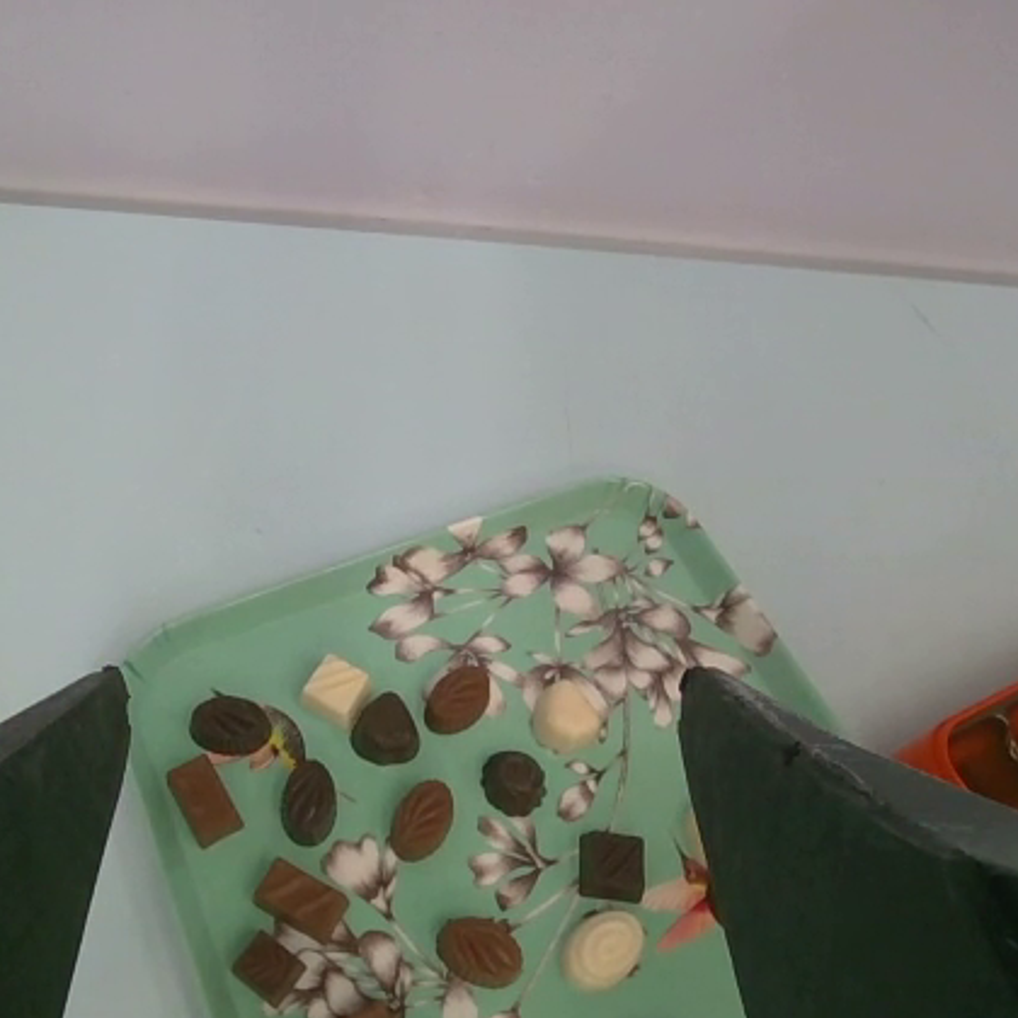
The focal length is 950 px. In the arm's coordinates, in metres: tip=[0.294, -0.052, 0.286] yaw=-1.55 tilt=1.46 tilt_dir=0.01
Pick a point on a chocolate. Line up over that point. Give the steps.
Chocolate: pixel (197, 786)
Going straight down, the gripper lands at: (356, 998)
Error right in the image ≈ -0.070 m
Error up in the image ≈ 0.081 m
Image right, in the arm's axes = (cos(yaw), sin(yaw)) = (cos(-1.55), sin(-1.55)) = (0.021, -1.000)
Image up, in the arm's axes = (-sin(yaw), cos(yaw)) = (1.000, 0.021)
Move = error right × image right + error up × image up = -0.070 × (0.021, -1.000) + 0.081 × (1.000, 0.021) = (0.080, 0.072) m
Goal = tip + move = (0.294, -0.052) + (0.080, 0.072) = (0.374, 0.020) m
Distance to move = √(0.080² + 0.072²) = 0.108 m
Lined up before the move (within 0.02 m)? 0.108 ≥ 0.02, so no
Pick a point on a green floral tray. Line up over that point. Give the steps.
Green floral tray: pixel (595, 585)
Going straight down, the gripper lands at: (356, 998)
Error right in the image ≈ 0.116 m
Error up in the image ≈ 0.198 m
Image right, in the arm's axes = (cos(yaw), sin(yaw)) = (cos(-1.55), sin(-1.55)) = (0.021, -1.000)
Image up, in the arm's axes = (-sin(yaw), cos(yaw)) = (1.000, 0.021)
Move = error right × image right + error up × image up = 0.116 × (0.021, -1.000) + 0.198 × (1.000, 0.021) = (0.200, -0.112) m
Goal = tip + move = (0.294, -0.052) + (0.200, -0.112) = (0.494, -0.164) m
Distance to move = √(0.200² + (-0.112)²) = 0.229 m
Lined up before the move (within 0.02 m)? 0.229 ≥ 0.02, so no
